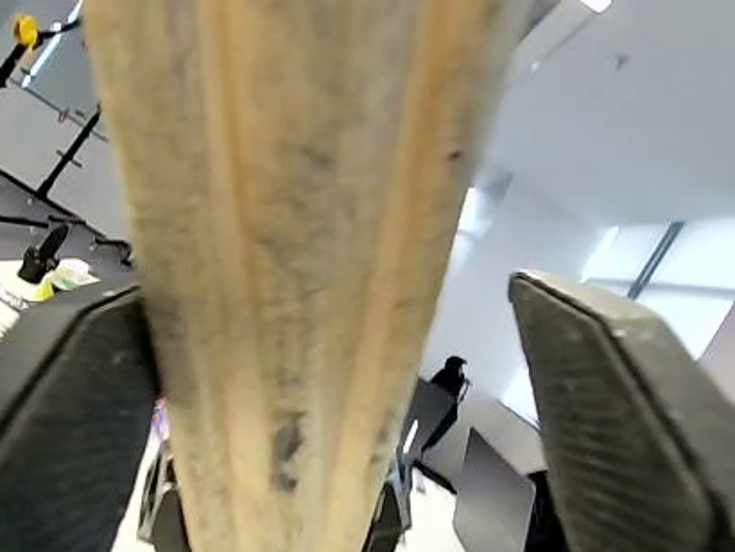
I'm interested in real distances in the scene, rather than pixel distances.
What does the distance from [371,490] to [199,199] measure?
0.072 m

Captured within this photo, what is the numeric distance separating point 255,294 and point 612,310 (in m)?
0.047

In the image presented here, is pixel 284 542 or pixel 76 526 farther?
pixel 284 542

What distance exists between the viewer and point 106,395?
0.231ft

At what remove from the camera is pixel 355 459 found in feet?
0.329

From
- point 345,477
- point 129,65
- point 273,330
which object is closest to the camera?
point 129,65

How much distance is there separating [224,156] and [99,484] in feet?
0.144

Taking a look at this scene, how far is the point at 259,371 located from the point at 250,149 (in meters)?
0.036

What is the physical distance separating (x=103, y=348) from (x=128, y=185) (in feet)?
0.071

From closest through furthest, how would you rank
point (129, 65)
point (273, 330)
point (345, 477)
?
1. point (129, 65)
2. point (273, 330)
3. point (345, 477)

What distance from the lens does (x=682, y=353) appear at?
6.6 cm

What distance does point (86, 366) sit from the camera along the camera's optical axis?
2.64 inches

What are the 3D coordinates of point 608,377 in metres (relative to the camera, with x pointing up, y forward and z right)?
(-0.012, 0.066, 0.029)

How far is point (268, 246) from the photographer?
0.068 m

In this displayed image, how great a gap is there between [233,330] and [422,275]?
28 millimetres

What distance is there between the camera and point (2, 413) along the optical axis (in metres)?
0.056

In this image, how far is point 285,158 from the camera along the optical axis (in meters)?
0.062

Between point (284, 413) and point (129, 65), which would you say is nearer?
point (129, 65)

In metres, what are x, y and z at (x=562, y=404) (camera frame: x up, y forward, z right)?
(-0.018, 0.078, 0.027)

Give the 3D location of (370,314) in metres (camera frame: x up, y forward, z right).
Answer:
(-0.005, 0.078, 0.000)

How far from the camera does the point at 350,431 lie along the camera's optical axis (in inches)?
3.71

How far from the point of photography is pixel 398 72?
0.057 metres

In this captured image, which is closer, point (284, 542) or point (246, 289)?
point (246, 289)
